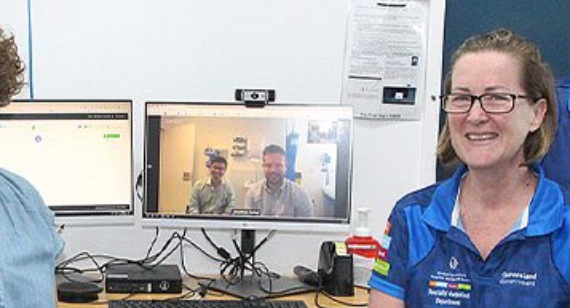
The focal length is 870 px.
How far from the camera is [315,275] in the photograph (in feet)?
8.51

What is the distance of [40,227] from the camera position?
161 cm

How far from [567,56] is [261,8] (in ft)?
3.25

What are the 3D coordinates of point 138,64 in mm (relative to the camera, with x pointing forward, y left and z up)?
(2705, 459, 280)

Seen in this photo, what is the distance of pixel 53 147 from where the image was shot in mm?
2431

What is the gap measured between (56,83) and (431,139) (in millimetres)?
1193

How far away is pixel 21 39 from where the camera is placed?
103 inches

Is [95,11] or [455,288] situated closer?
[455,288]

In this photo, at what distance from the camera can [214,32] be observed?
2.73m

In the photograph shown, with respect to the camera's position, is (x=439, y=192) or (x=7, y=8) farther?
(x=7, y=8)

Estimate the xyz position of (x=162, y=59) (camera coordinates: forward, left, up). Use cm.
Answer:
(271, 39, 29)

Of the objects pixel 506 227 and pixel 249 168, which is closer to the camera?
pixel 506 227

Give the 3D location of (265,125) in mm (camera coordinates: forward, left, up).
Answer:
(2512, 58, 82)

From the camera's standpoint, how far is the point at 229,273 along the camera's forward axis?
8.82 feet

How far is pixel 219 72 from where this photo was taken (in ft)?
8.99

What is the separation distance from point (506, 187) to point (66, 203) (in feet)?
3.94

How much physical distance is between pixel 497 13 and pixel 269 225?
1.02 meters

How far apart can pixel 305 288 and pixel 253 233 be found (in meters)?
0.23

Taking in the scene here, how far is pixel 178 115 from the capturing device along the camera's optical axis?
8.18 ft

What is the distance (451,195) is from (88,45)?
4.21 feet

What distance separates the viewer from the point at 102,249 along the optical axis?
2.71 meters
